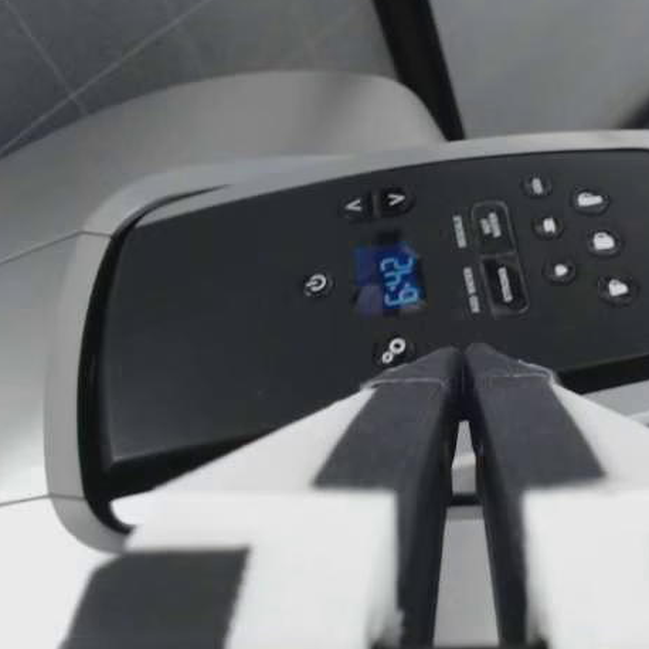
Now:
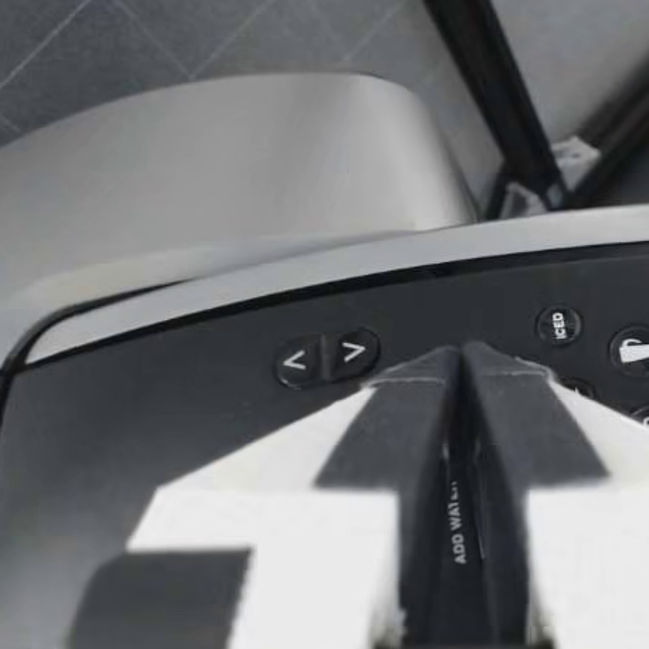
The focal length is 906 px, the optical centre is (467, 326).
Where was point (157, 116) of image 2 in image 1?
[234, 91]
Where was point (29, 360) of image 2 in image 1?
[139, 224]
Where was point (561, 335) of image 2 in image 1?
[539, 190]
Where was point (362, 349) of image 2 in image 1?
[401, 198]
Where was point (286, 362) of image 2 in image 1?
[348, 206]
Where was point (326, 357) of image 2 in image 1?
[376, 205]
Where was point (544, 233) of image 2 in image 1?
[519, 143]
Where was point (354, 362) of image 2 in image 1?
[397, 206]
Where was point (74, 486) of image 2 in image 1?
[179, 292]
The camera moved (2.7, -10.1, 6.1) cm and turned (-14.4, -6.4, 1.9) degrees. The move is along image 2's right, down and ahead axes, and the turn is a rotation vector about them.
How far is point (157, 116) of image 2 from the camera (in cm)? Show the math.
Match in image 1: (234, 91)
Lens distortion: small
With the camera's turn undone = (234, 91) rotated by (14.4, 6.4, -1.9) degrees = (309, -158)
Parallax in y = -158 − 116 = -274 px
Pixels from centre = -158 − 326 = -484 px
Depth = (focal length × move down − pixels from centre × move ahead) ÷ parallax = (906 × (-10.1) − (-484) × 6.1) ÷ (-274) = (-9150.6 − (-2952.4)) ÷ (-274) = -6198.2 ÷ (-274) = 22.6 cm
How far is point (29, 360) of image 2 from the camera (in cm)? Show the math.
Match in image 1: (139, 224)
Lens distortion: small
With the camera's turn undone = (139, 224) rotated by (14.4, 6.4, -1.9) degrees = (227, -1)
Parallax in y = -1 − 360 = -361 px
Pixels from centre = -1 − 326 = -327 px
Depth = (focal length × move down − pixels from centre × move ahead) ÷ parallax = (906 × (-10.1) − (-327) × 6.1) ÷ (-361) = (-9150.6 − (-1994.7)) ÷ (-361) = -7155.9 ÷ (-361) = 19.8 cm
